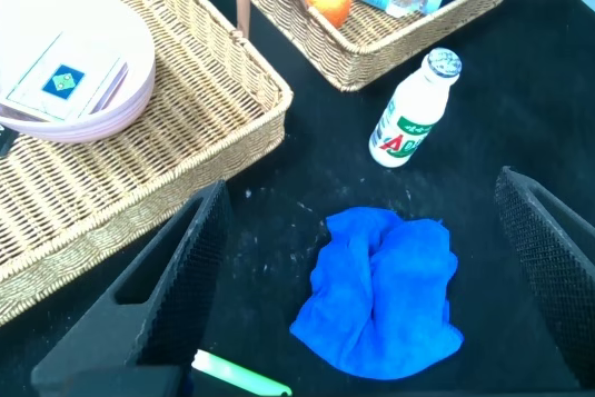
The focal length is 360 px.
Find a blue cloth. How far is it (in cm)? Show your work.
Position in the image: (370, 324)
Edge pixels: (362, 376), (414, 220)
Size in the image = √((414 - 362)² + (376 - 220)²) = 164 px
Physical size ≈ 14.6 cm
Distance from the camera = focal length × physical size / size in the image = 360 × 14.6 / 164 = 32.0 cm
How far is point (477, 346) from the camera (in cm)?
35.2
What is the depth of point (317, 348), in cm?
30.5
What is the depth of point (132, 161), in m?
0.351
